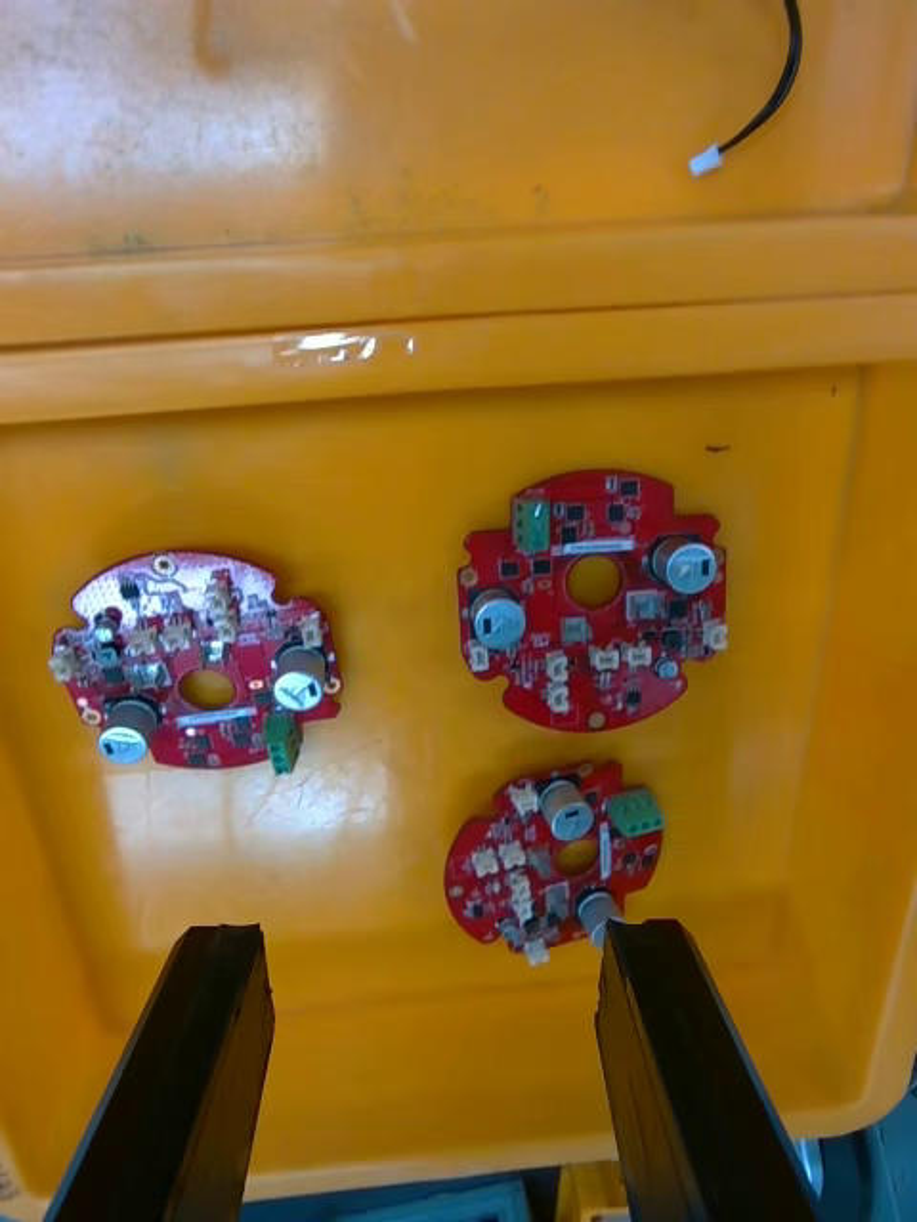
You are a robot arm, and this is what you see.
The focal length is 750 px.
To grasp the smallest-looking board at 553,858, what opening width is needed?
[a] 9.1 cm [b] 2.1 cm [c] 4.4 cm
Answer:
[a]
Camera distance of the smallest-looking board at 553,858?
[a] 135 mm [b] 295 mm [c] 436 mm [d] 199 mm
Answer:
[b]
